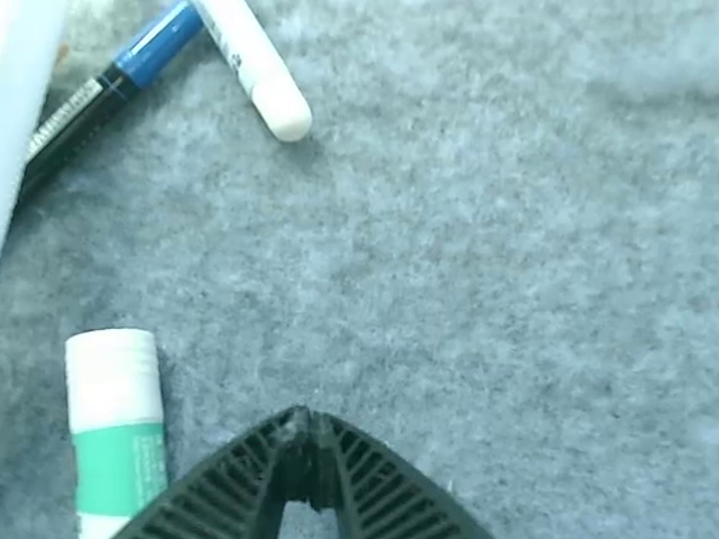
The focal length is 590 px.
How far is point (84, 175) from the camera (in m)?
0.16
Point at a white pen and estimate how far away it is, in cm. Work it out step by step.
Pixel: (251, 59)
Edge pixels: (237, 75), (276, 51)
Size in pixels = √((276 - 237)² + (75 - 51)²) = 46 px
Actual size ≈ 1.1 cm
Distance = focal length · actual size / size in pixels = 590 · 1.1 / 46 = 14.1 cm
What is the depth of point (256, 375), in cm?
14.4
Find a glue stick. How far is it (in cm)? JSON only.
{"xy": [115, 423], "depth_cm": 13.0}
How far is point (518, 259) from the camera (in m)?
0.14
